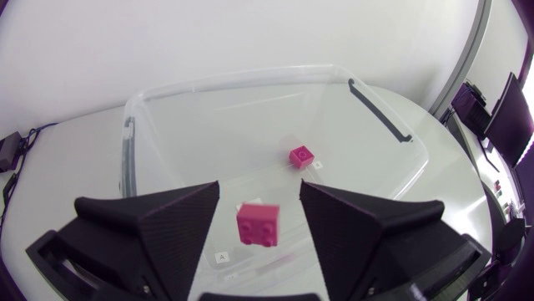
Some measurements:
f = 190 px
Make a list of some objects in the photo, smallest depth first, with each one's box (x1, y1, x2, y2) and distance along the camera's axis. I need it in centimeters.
1. clear plastic bin: [121, 65, 428, 298]; 27.7 cm
2. pink toy brick: [289, 145, 315, 169]; 32.5 cm

